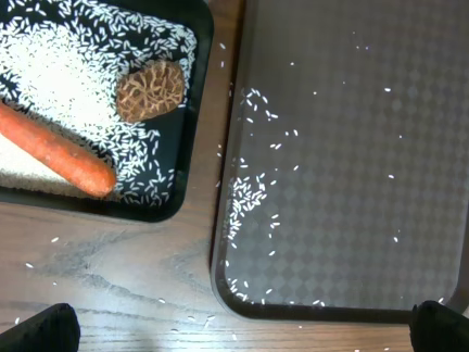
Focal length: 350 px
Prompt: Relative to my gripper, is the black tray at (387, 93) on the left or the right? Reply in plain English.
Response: To center on the black tray at (387, 93), the arm must translate right.

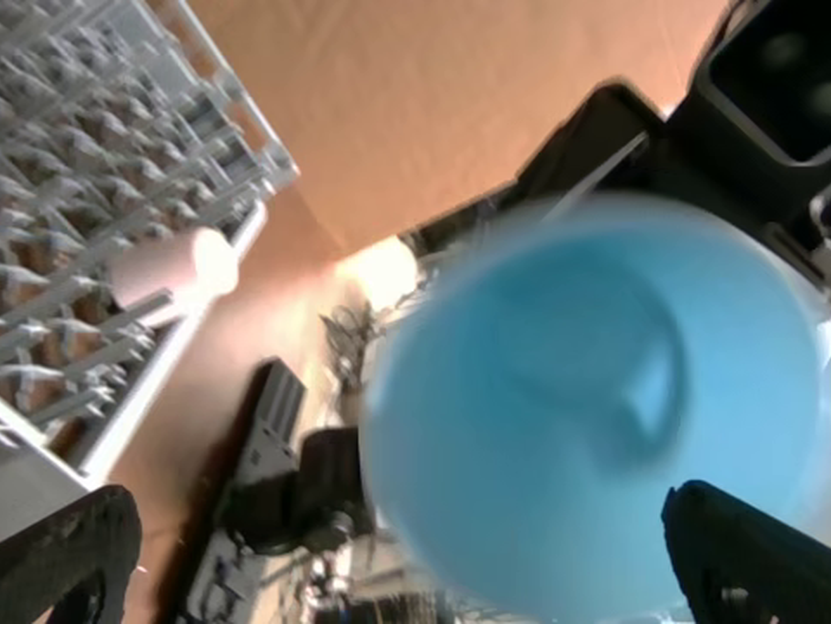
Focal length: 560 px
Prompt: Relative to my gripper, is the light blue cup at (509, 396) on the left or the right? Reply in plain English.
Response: To center on the light blue cup at (509, 396), the arm must translate right.

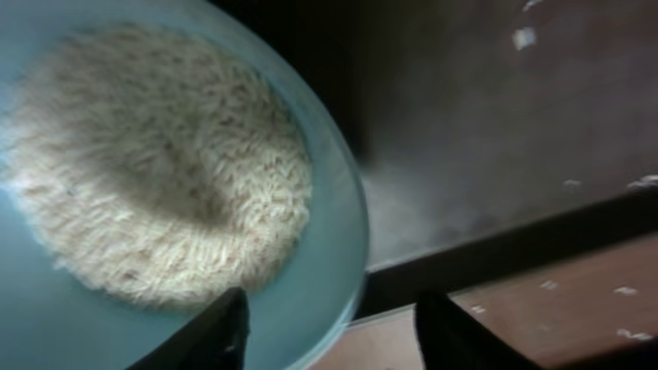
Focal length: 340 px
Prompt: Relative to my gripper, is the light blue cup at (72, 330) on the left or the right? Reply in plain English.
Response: To center on the light blue cup at (72, 330), the arm must translate left.

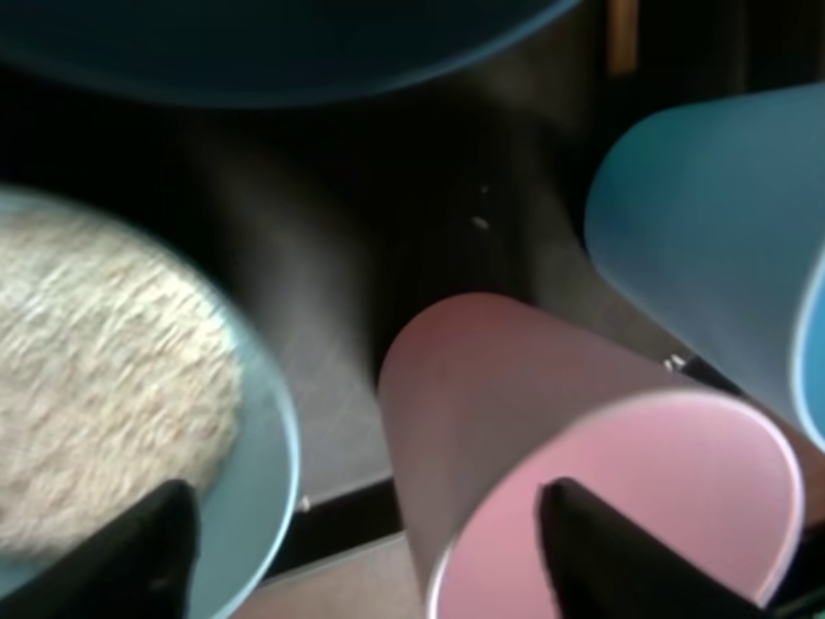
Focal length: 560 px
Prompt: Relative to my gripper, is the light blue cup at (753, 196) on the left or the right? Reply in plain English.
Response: To center on the light blue cup at (753, 196), the arm must translate right.

